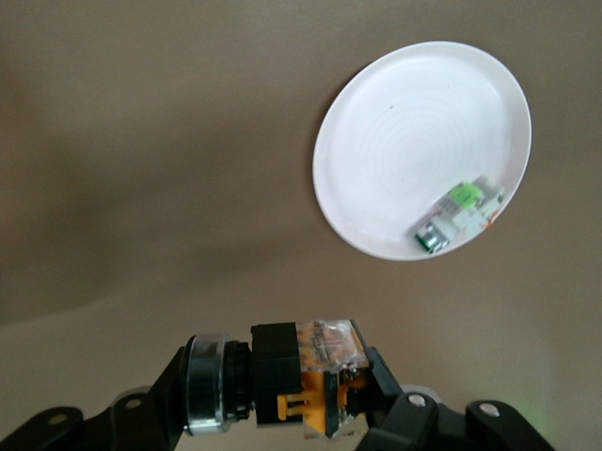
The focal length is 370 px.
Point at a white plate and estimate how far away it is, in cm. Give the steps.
Pixel: (434, 117)
Opposite edges: (333, 226), (510, 72)
Size in the image = √((510 - 333)² + (226 - 72)²) = 235 px
True size ≈ 18.5 cm
Depth = focal length × true size / size in the image = 370 × 18.5 / 235 = 29.1 cm
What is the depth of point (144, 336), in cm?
38.3
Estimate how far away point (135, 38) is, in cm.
26.6
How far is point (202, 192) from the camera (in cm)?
32.0
